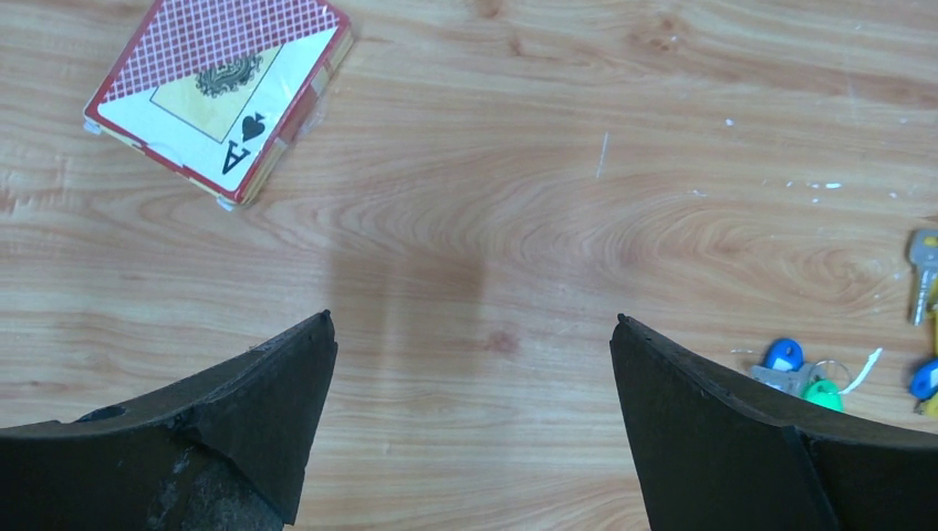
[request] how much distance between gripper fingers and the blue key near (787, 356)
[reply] 7.9 inches
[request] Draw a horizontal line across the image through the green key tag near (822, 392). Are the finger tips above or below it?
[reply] above
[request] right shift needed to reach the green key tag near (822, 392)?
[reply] yes
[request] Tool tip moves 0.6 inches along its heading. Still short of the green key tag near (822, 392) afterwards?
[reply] yes
